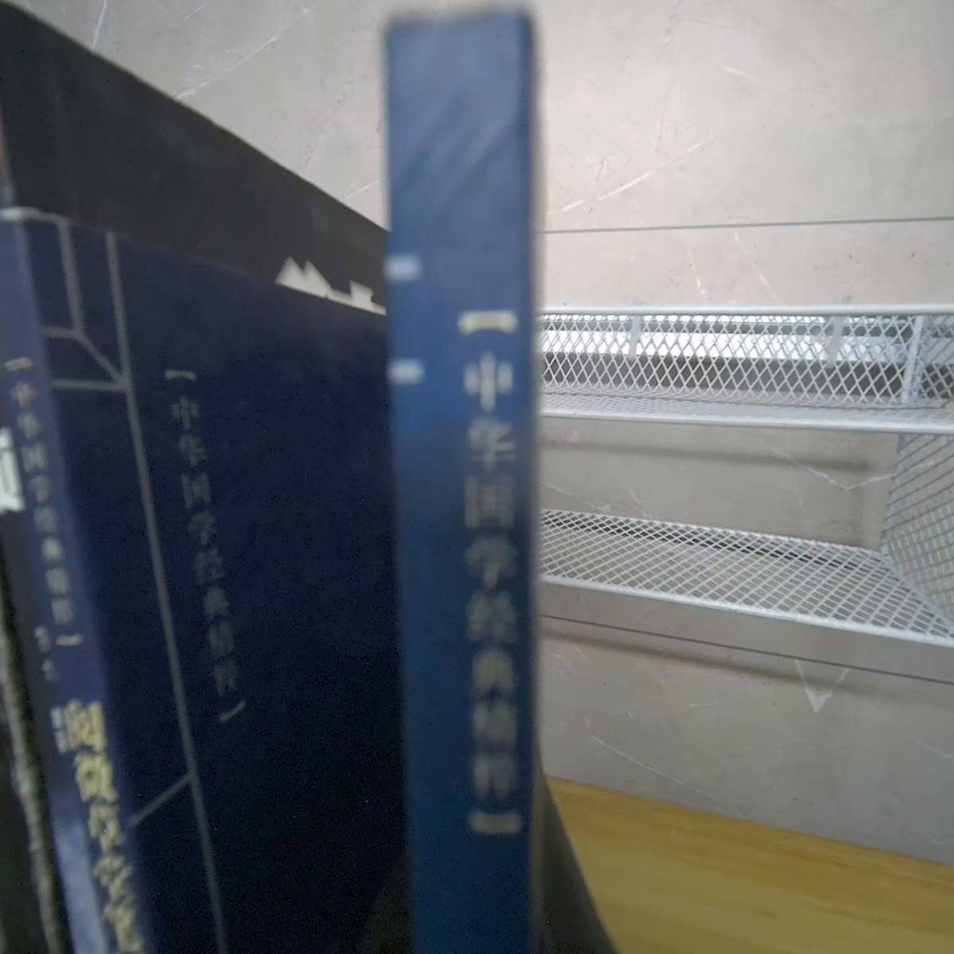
> For alignment with the blue book at (185, 392), what lateral step should the arm take? No need to be exact. Don't use digits.
Forty-two millimetres left.
